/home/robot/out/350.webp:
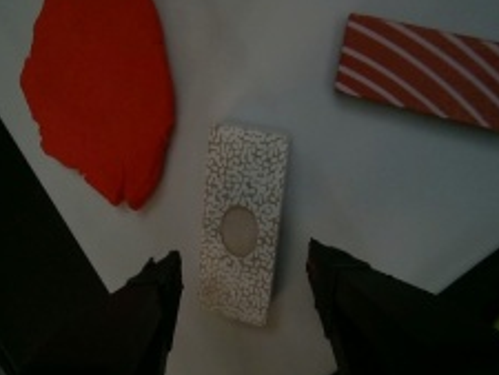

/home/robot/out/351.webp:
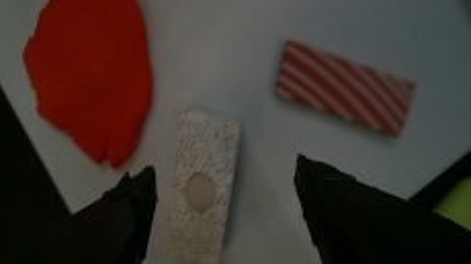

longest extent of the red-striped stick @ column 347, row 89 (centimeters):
8
